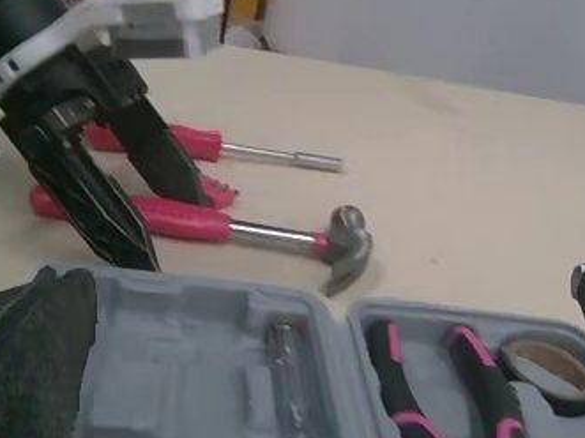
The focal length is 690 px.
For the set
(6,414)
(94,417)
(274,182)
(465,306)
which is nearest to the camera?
(6,414)

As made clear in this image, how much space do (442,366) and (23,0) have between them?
0.764 ft

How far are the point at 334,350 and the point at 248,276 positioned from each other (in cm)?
7.5

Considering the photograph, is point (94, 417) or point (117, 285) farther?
point (117, 285)

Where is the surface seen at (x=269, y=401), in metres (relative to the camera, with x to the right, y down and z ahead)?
(-0.008, 0.064, 0.241)

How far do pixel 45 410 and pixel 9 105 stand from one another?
24.7 centimetres

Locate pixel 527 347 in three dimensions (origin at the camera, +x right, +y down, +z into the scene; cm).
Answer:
(10.3, 5.7, 30.5)

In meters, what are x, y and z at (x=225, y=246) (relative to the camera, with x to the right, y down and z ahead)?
(-0.034, 0.014, 0.352)

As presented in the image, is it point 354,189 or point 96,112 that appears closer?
point 96,112

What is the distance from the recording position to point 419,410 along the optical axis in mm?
249

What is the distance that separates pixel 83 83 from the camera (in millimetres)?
299

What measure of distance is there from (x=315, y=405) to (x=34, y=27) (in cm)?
19.4

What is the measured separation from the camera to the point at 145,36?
30.2cm

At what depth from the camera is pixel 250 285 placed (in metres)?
0.290

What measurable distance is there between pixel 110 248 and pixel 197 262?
1.80 inches

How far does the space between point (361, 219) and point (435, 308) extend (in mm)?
85

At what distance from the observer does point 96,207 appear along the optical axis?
0.296m

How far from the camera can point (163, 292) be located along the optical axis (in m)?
0.277

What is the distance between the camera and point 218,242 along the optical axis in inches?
13.87

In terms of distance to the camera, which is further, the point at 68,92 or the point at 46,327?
the point at 68,92

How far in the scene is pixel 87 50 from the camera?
30.3 cm

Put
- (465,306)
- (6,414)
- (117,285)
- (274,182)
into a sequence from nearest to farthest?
(6,414), (117,285), (465,306), (274,182)

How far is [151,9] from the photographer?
29.2 centimetres
